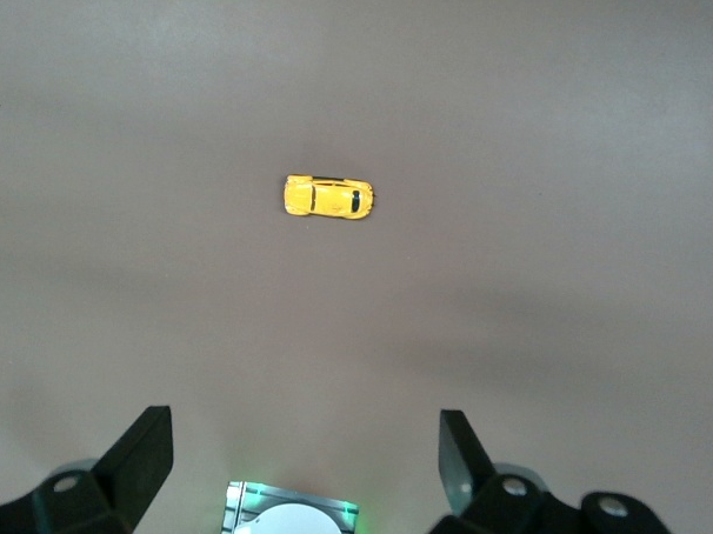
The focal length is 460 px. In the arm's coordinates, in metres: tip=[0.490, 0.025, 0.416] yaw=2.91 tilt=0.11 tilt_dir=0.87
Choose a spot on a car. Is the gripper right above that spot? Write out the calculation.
Car: pixel (308, 195)
Where the gripper would land: (344, 229)
Offset right in the picture ≈ -0.040 m
Offset up in the picture ≈ 0.045 m
Picture right, in the arm's axes = (cos(yaw), sin(yaw)) = (cos(2.91), sin(2.91)) = (-0.973, 0.230)
Picture up, in the arm's axes = (-sin(yaw), cos(yaw)) = (-0.230, -0.973)
Move = offset right × picture right + offset up × picture up = -0.040 × (-0.973, 0.230) + 0.045 × (-0.230, -0.973) = (0.029, -0.053) m
New position = tip + move = (0.490, 0.025) + (0.029, -0.053) = (0.519, -0.028) m
Distance to move = √(0.029² + (-0.053)²) = 0.060 m
Lined up (within 0.02 m)? 0.060 ≥ 0.02, so no
